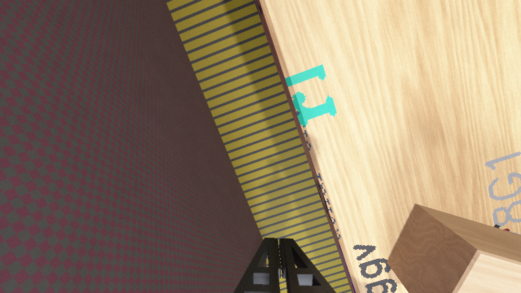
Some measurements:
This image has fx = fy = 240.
Input: In the approach direction, what's the distance between the fingertips and the spot at (24, 179)?
Output: ~105 millimeters
Input: What is the depth gap between the gripper fingertips and the spot at (95, 184), along the approach direction only?
Output: ~177 millimeters
Input: How far ahead of the fingertips is the spot at (35, 218), measured along the gripper's pointing direction?
Output: ~95 millimeters
